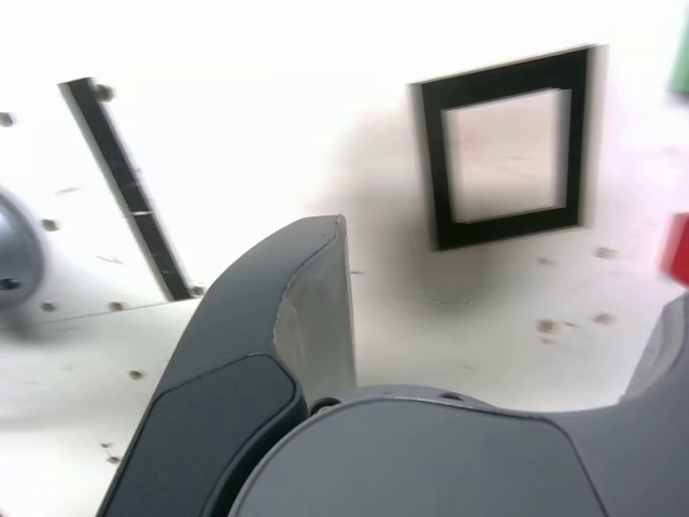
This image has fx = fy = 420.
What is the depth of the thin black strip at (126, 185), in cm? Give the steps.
True size: about 14.8 cm
Opposite edges: (74, 80), (182, 298)
Size in pixels = sqrt((182 - 74)^2 + (298 - 80)^2) = 243 px
Distance from the camera = focal length * true size / size in pixels = 420 * 14.8 / 243 = 25.6 cm
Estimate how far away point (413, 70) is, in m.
0.225
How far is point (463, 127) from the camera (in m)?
0.239
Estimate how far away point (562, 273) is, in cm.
28.5
